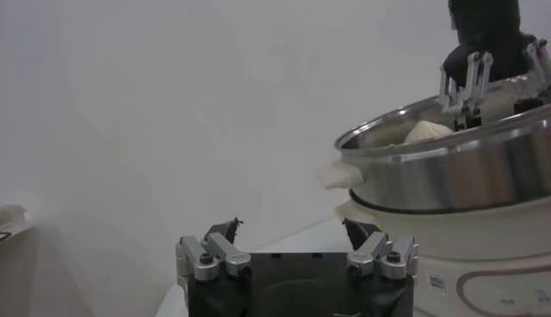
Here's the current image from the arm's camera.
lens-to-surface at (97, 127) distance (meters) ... 0.597
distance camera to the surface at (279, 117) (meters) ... 0.658
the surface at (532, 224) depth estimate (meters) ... 0.253
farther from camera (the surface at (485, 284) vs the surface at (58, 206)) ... surface at (58, 206)
